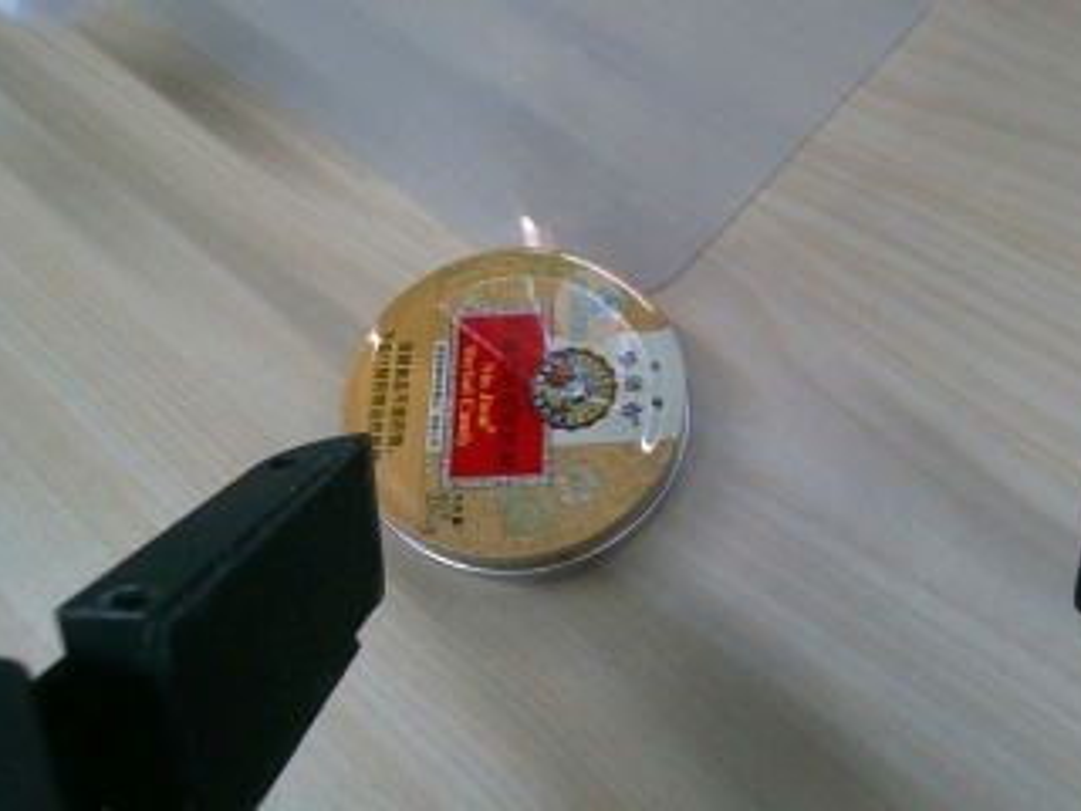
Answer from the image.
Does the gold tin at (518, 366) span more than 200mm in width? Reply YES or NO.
NO

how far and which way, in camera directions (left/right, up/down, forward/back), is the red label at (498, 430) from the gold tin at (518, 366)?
3mm to the left, 13mm down, 6mm back

